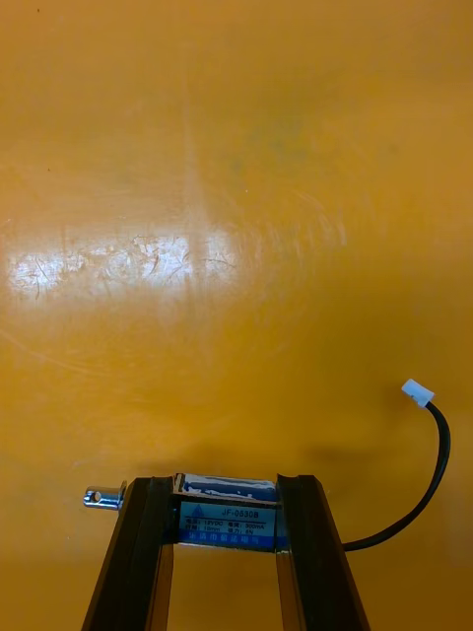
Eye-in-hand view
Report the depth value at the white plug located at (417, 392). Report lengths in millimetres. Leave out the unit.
121
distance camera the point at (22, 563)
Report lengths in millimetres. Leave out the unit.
133
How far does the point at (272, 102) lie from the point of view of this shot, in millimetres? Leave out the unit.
122
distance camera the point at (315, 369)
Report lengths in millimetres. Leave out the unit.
123
